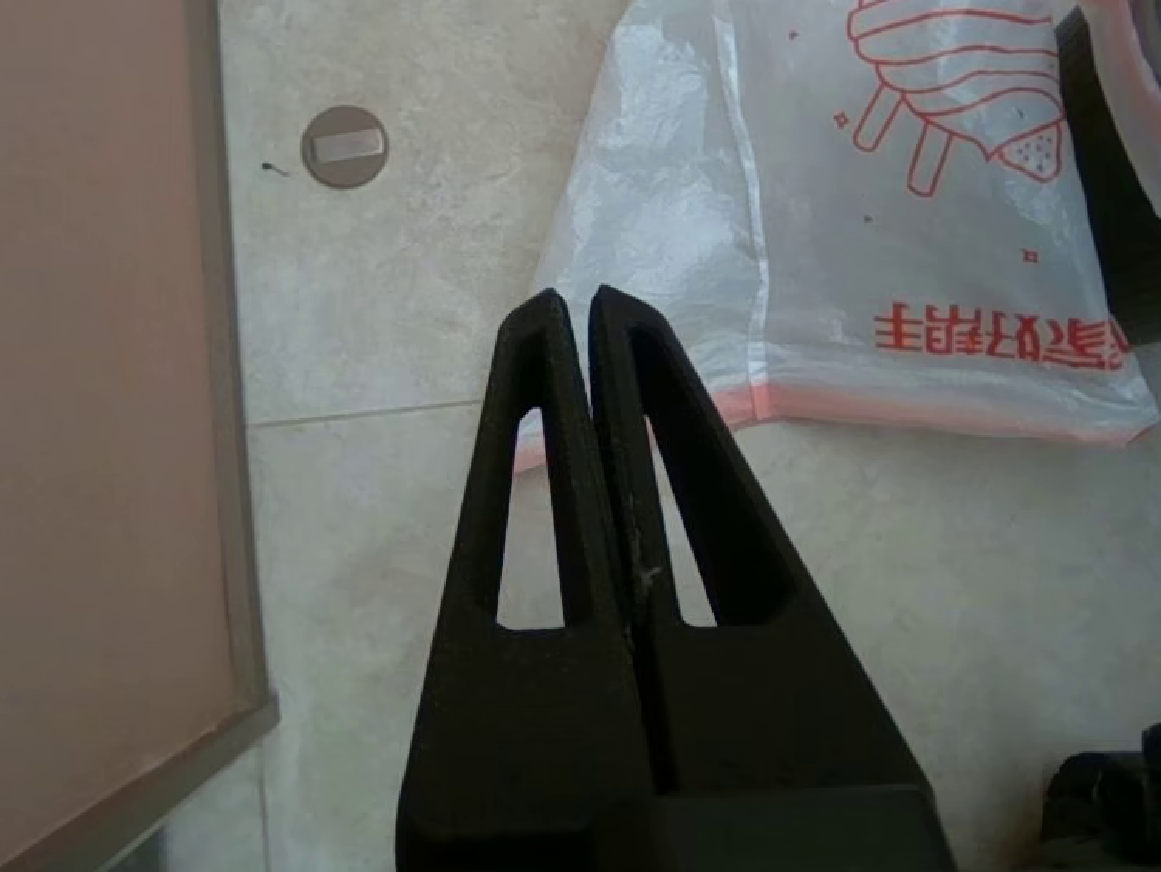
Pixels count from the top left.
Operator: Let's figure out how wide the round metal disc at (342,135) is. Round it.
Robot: Roughly 0.06 m.
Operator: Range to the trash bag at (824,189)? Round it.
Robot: Roughly 0.57 m.
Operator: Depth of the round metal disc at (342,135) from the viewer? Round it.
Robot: Roughly 0.70 m.
